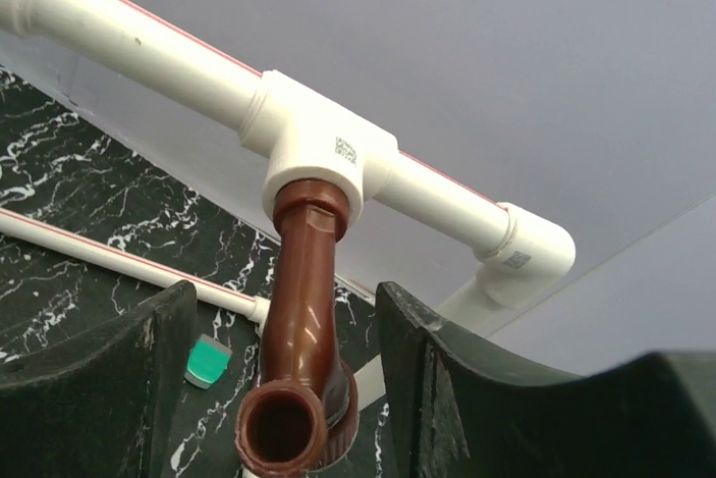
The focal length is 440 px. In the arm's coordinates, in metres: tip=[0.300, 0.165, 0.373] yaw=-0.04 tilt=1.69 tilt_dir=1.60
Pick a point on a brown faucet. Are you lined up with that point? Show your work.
Brown faucet: at (295, 426)
Spot straight below the gripper: (284, 290)
Offset right in the image ≈ -0.001 m
Offset up in the image ≈ -0.052 m
Image right, in the arm's axes = (cos(yaw), sin(yaw)) = (cos(-0.04), sin(-0.04)) = (0.999, -0.040)
Image up, in the arm's axes = (-sin(yaw), cos(yaw)) = (0.040, 0.999)
Move = offset right × image right + offset up × image up = -0.001 × (0.999, -0.040) + (-0.052) × (0.040, 0.999) = (-0.003, -0.052) m
Goal = tip + move = (0.300, 0.165) + (-0.003, -0.052) = (0.297, 0.113) m
Distance to move = √((-0.003)² + (-0.052)²) = 0.052 m
Lined up (within 0.02 m)? 0.052 ≥ 0.02, so no
